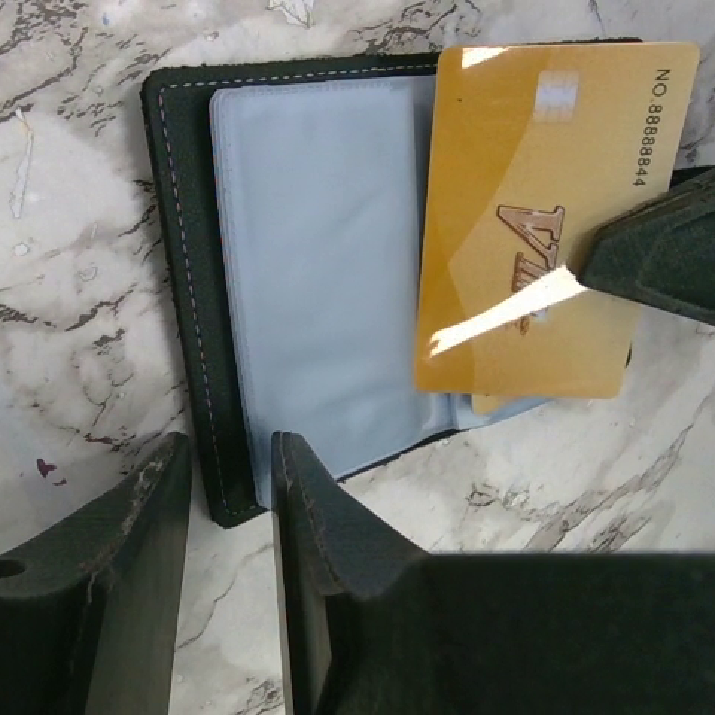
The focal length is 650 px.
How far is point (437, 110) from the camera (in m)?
0.150
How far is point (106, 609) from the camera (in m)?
0.067
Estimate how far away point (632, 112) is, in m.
0.143
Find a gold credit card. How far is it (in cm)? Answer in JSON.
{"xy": [559, 115], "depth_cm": 14.5}
